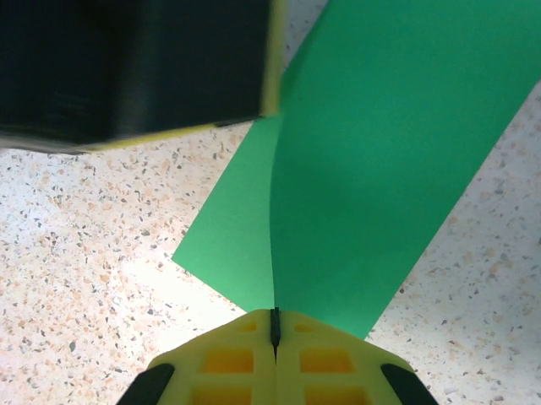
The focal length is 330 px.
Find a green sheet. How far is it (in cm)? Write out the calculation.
Location: (404, 92)
Opposite edges: (285, 84), (457, 198)
Span in the image = √((457 - 285)² + (198 - 84)²) = 206 px
True span ≈ 9.3 cm
Depth = focal length · true span / span in the image = 330 · 9.3 / 206 = 14.9 cm
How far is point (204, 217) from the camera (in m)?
0.162
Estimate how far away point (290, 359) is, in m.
0.065
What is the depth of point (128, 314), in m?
0.168
